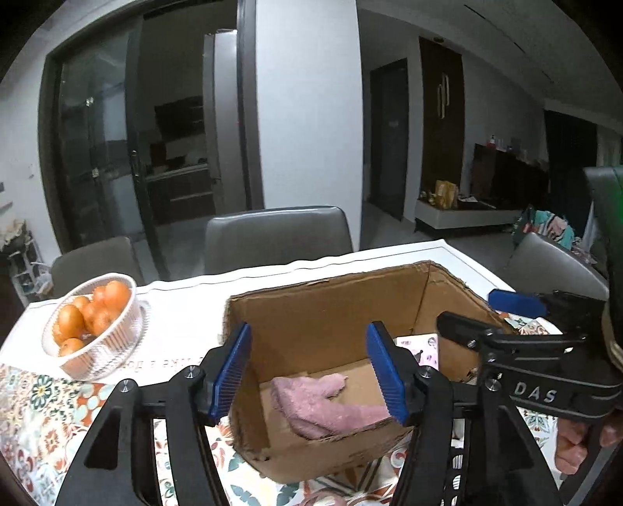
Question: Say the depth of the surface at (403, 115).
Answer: Around 223.5 cm.

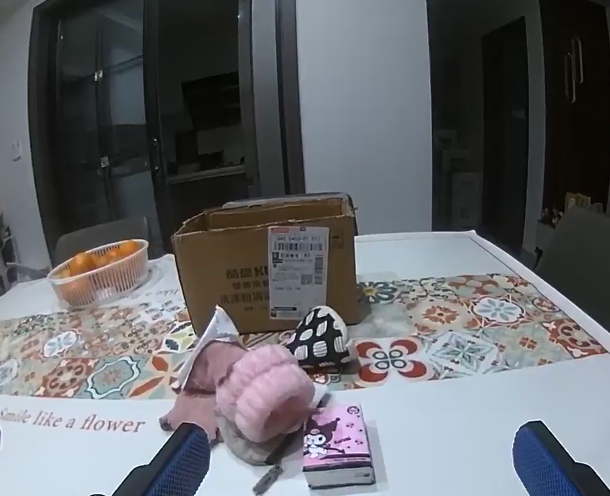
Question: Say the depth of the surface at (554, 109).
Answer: Around 211.1 cm.

